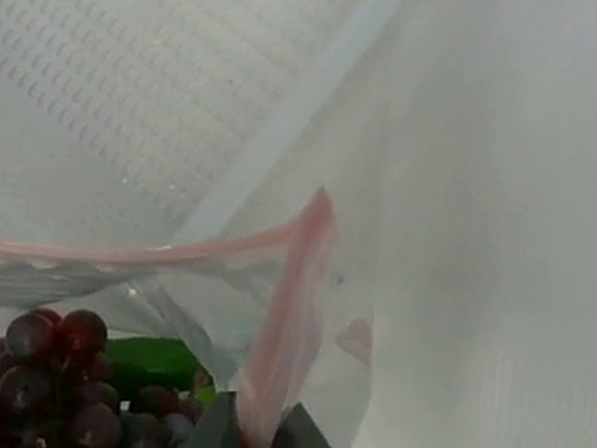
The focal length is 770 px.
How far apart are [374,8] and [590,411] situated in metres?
0.245

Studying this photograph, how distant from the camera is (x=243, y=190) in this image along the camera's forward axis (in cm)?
37.1

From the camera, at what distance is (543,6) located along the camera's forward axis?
45.7cm

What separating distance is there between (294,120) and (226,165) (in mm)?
112

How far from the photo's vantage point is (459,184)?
17.75 inches

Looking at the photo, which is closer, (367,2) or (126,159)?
(367,2)

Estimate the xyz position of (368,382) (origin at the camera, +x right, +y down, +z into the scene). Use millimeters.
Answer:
(41, 93, 444)

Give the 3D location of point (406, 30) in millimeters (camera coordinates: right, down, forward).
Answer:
(62, -112, 468)

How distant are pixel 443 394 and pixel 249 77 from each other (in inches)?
8.74

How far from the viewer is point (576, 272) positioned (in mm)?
434

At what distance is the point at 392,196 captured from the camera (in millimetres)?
457

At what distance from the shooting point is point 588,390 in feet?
1.391

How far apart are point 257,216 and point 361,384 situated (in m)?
0.119

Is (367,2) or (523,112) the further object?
(523,112)

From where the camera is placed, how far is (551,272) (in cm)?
43.6

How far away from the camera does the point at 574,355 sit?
42.8cm

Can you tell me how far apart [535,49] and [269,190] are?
17.2 centimetres

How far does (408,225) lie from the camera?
0.453 m

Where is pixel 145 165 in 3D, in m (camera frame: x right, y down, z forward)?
(-0.096, -0.036, 0.483)

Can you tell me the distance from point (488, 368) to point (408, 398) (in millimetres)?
48
